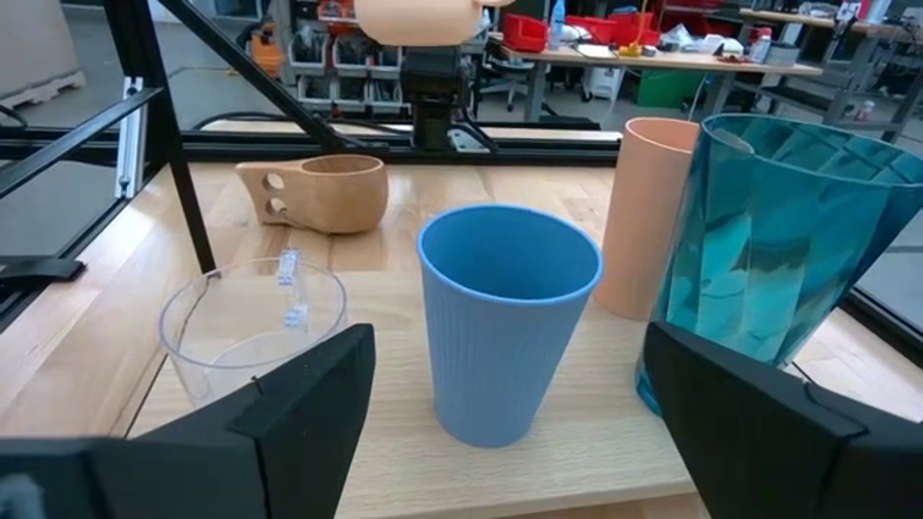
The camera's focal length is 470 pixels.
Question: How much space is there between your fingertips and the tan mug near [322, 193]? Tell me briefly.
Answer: Close to 0.390 metres.

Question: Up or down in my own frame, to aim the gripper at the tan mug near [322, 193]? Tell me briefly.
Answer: Move down.

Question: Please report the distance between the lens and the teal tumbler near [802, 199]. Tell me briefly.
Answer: I'd estimate 0.173 metres.

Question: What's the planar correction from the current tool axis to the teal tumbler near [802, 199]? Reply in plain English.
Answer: Needs 0.116 metres to the right and 0.016 metres up to point at the teal tumbler near [802, 199].

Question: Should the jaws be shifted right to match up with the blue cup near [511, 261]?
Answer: Yes.

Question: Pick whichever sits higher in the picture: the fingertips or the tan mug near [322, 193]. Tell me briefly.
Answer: The tan mug near [322, 193] is higher in the picture.

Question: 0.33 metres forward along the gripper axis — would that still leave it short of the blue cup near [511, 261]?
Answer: No.

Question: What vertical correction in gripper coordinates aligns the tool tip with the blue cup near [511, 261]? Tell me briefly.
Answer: Move the gripper 0.032 metres down.

